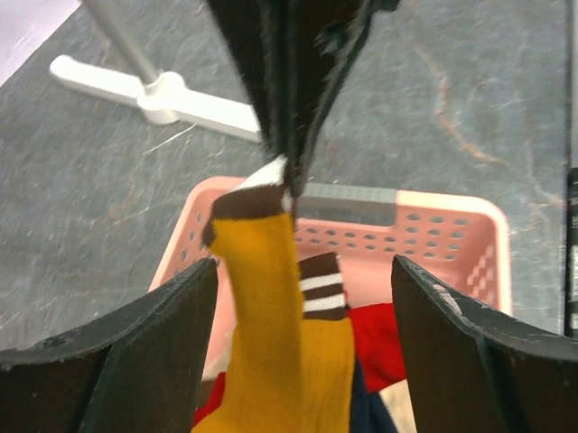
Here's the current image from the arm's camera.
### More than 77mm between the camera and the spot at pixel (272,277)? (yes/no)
Yes

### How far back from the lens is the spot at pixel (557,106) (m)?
0.362m

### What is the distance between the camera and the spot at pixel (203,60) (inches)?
20.0in

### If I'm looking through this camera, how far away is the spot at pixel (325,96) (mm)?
126mm

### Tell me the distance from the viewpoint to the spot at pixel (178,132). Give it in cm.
44.6cm

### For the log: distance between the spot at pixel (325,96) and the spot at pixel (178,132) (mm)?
352mm

